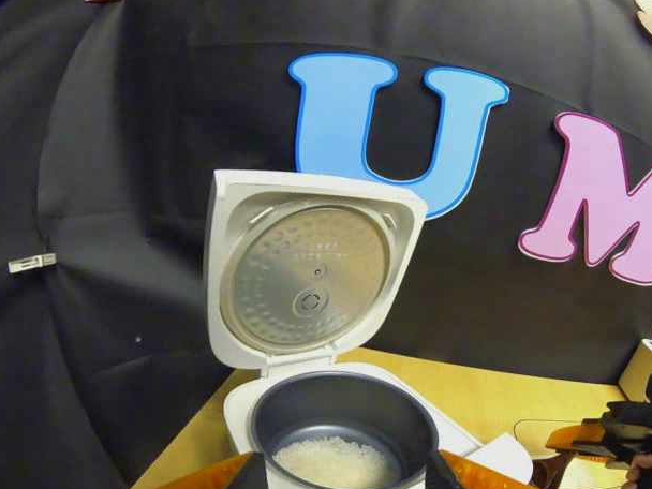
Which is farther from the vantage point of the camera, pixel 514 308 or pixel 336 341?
pixel 514 308

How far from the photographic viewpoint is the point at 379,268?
39.7 centimetres

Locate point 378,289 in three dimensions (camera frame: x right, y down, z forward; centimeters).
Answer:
(6.3, 6.1, 41.2)

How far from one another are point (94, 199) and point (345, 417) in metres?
0.628

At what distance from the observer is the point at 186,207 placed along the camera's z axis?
615 mm

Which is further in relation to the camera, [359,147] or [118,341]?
[118,341]

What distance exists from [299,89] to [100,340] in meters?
0.653

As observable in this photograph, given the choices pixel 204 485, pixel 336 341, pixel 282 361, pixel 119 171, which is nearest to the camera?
pixel 204 485

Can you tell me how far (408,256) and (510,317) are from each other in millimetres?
343

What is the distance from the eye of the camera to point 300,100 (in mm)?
504

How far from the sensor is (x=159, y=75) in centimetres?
52.2

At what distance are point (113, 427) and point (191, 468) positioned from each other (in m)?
0.408

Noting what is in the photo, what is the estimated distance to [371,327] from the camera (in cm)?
43.3

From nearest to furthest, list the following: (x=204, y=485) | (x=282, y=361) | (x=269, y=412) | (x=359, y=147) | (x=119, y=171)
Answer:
1. (x=204, y=485)
2. (x=269, y=412)
3. (x=282, y=361)
4. (x=359, y=147)
5. (x=119, y=171)

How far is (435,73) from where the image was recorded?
0.447 meters

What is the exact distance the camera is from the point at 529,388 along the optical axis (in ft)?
1.926

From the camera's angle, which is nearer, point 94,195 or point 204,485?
point 204,485

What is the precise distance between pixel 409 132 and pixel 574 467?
0.662 meters

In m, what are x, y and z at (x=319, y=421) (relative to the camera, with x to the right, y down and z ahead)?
(-0.013, 0.262, 0.395)

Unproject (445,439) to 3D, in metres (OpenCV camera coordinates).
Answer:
(0.120, 0.218, 0.277)

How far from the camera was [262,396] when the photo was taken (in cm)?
32.4

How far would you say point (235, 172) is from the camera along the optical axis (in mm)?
282

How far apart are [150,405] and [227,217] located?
2.175 ft
